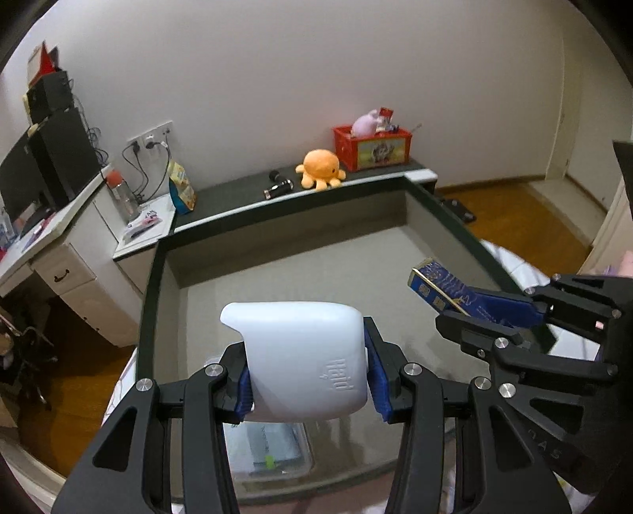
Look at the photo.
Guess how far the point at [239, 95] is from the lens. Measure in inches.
33.4 in from the camera.
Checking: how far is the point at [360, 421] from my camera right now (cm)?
Approximately 13.7 cm.
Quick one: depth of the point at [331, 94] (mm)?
Roughly 950 mm.
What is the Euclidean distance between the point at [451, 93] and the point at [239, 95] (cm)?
Best guess: 120.8 cm.
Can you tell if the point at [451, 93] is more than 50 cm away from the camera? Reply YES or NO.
YES.
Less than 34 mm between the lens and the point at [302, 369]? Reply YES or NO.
NO.
